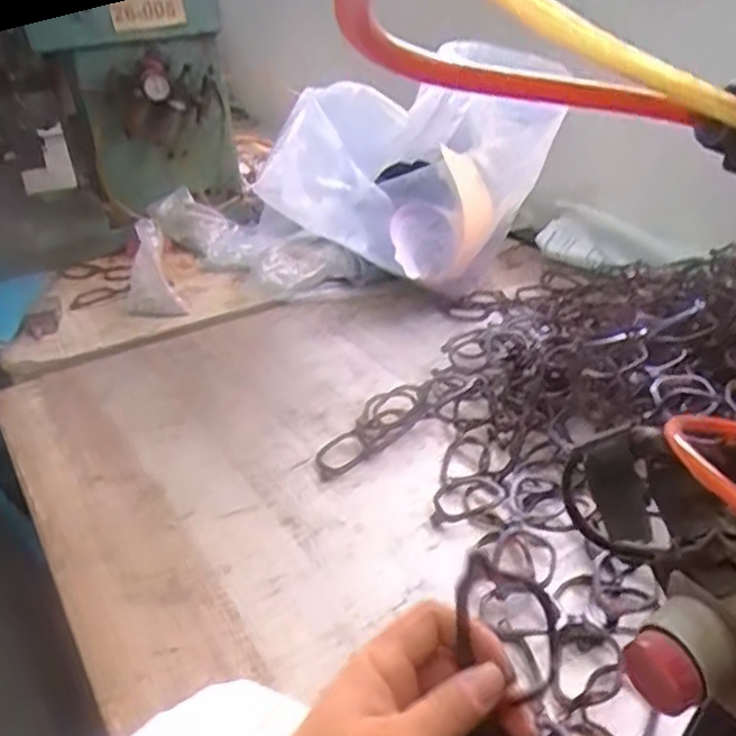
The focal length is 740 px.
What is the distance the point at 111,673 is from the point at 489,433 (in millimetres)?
385

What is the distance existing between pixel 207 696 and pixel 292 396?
35.7 centimetres

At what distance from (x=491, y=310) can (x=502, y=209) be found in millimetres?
141

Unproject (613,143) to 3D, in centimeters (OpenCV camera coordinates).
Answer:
(33.1, -30.4, 100.5)

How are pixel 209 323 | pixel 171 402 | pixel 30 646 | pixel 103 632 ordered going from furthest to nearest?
pixel 30 646
pixel 209 323
pixel 171 402
pixel 103 632

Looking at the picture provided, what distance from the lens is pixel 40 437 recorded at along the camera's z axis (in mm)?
720

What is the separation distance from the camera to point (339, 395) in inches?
30.99

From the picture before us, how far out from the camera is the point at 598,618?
1.717 feet

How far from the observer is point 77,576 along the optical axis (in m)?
0.60

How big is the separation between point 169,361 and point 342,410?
0.22m

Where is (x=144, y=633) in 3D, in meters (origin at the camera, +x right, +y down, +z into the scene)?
(-0.163, 0.194, 0.543)

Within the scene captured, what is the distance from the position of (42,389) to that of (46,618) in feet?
4.32

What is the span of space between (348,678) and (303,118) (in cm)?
67.5

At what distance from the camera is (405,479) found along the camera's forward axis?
685 millimetres

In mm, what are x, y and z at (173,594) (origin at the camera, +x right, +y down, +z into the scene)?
(-151, 175, 577)

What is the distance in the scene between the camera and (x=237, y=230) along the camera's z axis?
1.09 m

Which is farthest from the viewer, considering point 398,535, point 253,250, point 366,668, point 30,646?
point 30,646

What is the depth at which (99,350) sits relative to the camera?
2.826ft

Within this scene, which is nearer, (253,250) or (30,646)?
(253,250)

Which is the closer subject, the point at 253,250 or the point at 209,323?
the point at 209,323

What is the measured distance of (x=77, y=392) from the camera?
30.90 inches

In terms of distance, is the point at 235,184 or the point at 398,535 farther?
the point at 235,184

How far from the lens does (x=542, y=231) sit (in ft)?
3.48
